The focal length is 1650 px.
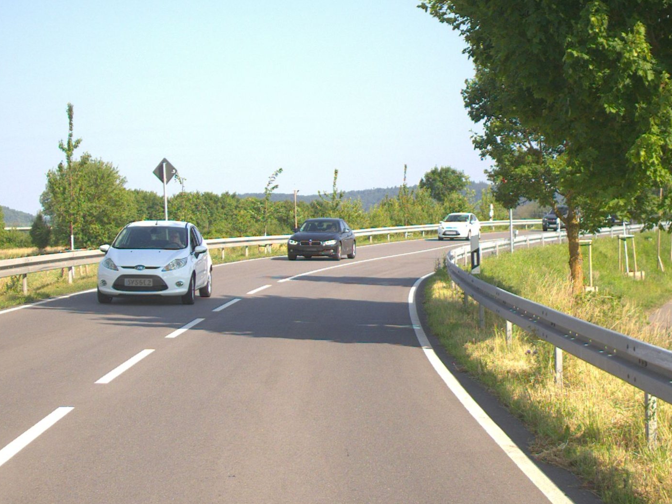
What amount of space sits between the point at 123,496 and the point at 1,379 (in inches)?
260

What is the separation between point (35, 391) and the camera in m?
14.6

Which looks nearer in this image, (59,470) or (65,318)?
(59,470)

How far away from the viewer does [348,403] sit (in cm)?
1393

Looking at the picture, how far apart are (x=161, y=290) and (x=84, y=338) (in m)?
8.68

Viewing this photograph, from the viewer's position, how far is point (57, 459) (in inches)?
413

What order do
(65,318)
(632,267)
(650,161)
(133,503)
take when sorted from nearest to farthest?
(133,503), (650,161), (65,318), (632,267)

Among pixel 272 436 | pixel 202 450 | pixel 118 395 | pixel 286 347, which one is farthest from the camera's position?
pixel 286 347

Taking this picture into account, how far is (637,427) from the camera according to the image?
37.1ft

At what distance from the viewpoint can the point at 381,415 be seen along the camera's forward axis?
13.1 meters

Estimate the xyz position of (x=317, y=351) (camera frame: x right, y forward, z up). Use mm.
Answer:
(-212, 19214, -1150)

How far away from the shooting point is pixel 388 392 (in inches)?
584

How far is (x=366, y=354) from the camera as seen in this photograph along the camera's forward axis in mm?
18939

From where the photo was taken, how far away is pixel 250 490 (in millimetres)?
9387

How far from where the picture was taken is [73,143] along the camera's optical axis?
46.4 m

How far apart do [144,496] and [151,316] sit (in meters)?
16.1

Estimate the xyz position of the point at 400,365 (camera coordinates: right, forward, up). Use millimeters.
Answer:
(686, 17600, -1201)

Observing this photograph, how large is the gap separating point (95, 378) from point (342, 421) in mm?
3792

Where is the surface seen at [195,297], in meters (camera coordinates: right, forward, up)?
(-2.63, 30.79, -0.84)

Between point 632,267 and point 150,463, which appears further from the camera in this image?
point 632,267

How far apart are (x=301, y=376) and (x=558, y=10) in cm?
579

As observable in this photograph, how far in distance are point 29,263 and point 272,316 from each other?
6.74 meters
